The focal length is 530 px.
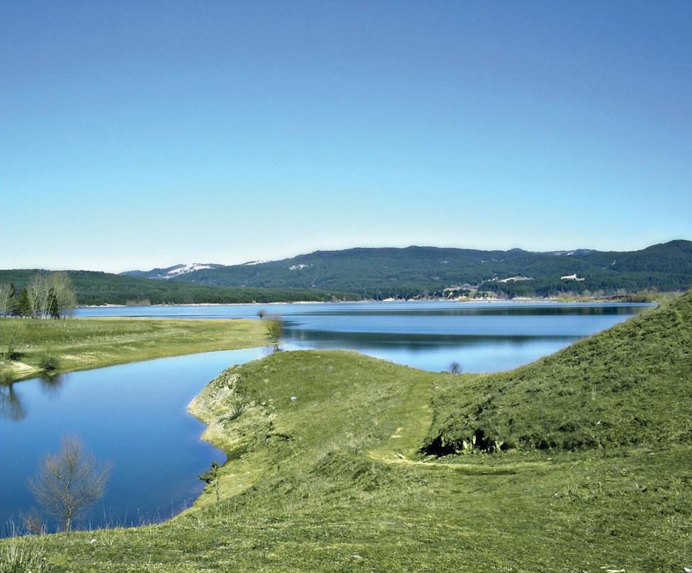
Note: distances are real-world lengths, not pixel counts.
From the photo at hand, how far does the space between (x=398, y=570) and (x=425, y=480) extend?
1100cm

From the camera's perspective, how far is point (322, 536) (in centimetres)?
1317

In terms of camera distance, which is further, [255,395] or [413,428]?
[255,395]

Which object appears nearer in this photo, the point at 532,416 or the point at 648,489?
the point at 648,489

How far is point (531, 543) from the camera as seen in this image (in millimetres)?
12862

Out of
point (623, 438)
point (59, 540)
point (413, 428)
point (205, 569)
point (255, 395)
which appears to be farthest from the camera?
point (255, 395)

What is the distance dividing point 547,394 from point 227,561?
20.6 m

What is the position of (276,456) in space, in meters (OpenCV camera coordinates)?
(-4.43, 10.90, 34.08)

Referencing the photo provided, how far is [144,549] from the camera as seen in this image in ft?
38.0

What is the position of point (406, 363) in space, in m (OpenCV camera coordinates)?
(9.02, 11.49, 78.99)

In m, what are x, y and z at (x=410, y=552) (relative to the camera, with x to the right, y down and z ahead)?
(1.42, 5.87, 11.76)

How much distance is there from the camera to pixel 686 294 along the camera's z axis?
33.7 m

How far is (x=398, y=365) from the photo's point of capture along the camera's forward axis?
5755 centimetres

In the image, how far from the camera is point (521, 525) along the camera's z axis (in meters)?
14.4

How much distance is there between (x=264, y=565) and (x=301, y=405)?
3490 centimetres

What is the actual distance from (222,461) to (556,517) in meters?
27.9

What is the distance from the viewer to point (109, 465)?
35706 mm

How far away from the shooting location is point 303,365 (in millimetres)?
54804

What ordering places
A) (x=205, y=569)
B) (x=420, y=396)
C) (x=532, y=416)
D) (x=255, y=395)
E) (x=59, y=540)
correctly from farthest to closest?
(x=255, y=395), (x=420, y=396), (x=532, y=416), (x=59, y=540), (x=205, y=569)

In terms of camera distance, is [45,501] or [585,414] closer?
[585,414]

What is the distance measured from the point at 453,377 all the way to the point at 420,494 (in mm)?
27112

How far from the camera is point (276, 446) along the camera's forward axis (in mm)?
36083

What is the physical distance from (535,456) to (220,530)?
13831mm
